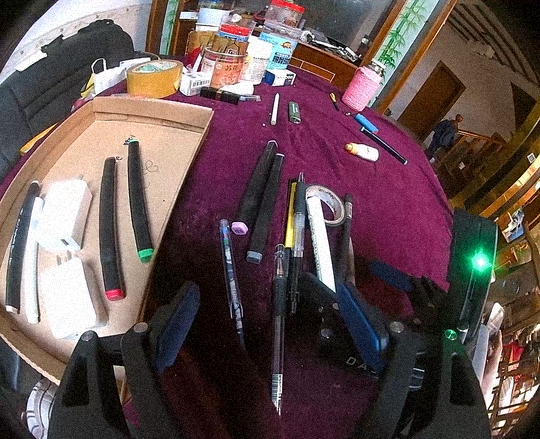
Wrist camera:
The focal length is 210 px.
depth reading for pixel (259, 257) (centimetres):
17.2
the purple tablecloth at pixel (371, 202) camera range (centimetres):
28.8
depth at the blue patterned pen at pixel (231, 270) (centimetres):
16.4
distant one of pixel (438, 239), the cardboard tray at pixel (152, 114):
pixel (438, 239)
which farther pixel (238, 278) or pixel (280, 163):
pixel (280, 163)
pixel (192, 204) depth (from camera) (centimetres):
19.1
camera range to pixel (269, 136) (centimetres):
28.9
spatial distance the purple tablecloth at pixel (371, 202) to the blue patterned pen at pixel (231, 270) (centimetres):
23.6
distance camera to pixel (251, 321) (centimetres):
15.0
